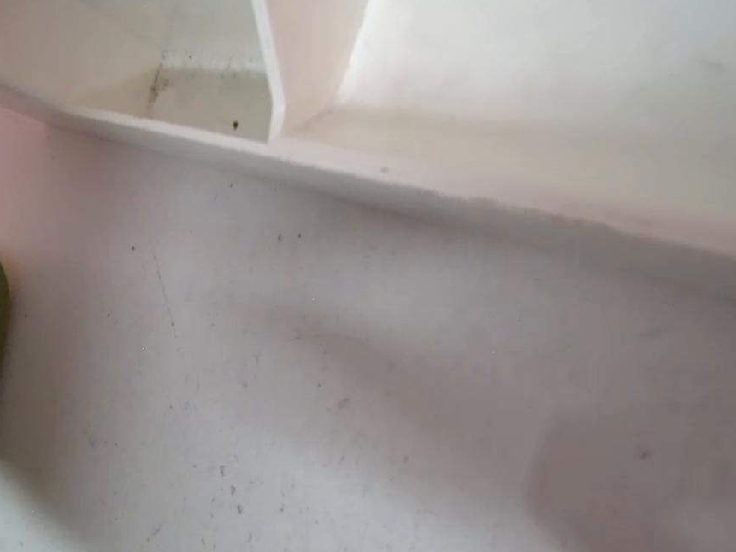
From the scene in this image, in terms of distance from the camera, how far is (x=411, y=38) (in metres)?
0.13

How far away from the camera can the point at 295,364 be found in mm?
158

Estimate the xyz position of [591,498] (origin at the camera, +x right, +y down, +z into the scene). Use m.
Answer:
(0.040, 0.040, 0.126)

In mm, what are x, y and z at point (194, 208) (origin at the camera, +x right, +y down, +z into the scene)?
(-57, -21, 182)

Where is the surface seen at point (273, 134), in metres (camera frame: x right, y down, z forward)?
(-0.020, -0.027, 0.119)

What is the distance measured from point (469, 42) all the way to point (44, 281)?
18.4cm

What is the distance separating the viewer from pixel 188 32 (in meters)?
0.16

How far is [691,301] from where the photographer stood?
0.12 metres

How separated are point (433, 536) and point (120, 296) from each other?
127 millimetres

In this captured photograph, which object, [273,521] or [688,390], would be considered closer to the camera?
[688,390]

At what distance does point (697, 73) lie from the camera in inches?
4.12

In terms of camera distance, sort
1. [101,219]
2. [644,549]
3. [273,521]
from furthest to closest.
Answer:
[101,219], [273,521], [644,549]

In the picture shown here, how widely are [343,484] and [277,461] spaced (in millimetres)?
20

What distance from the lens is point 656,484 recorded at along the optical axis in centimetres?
12.3

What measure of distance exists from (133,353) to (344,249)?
0.281ft

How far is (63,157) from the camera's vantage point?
0.22 metres

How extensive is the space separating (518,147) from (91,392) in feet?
0.53

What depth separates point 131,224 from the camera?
0.642 ft

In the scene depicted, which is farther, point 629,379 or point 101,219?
point 101,219

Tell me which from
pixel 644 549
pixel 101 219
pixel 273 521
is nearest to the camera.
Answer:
pixel 644 549

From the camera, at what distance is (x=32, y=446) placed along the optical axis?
206mm
